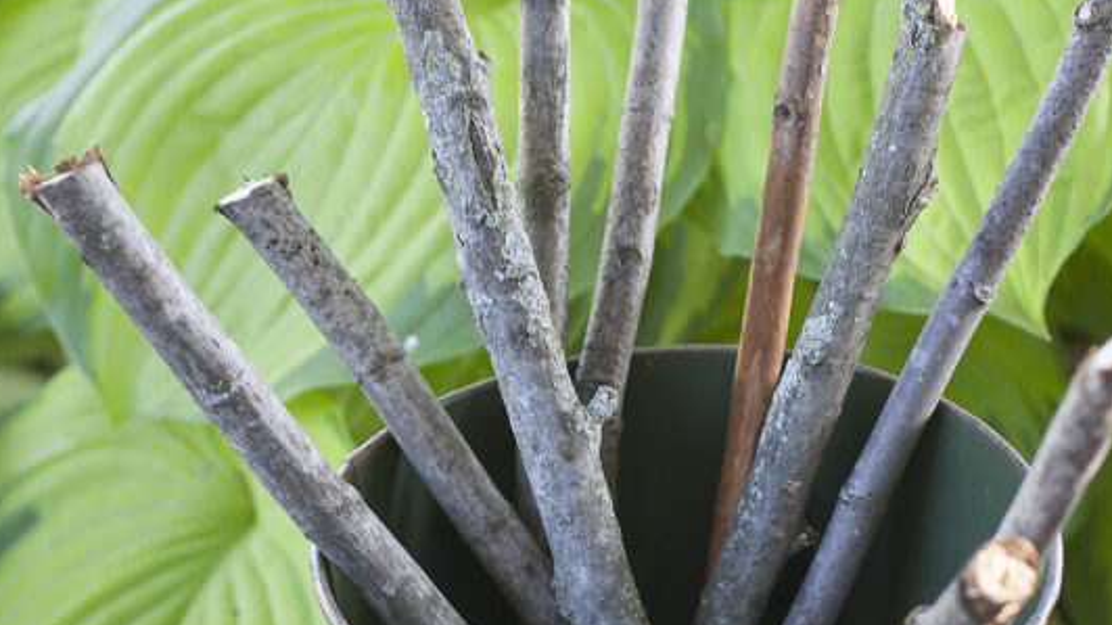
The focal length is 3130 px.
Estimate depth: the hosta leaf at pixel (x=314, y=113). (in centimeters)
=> 97.0
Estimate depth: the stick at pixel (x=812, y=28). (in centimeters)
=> 80.2
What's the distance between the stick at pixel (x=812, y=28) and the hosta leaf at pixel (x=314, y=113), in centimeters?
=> 22.2
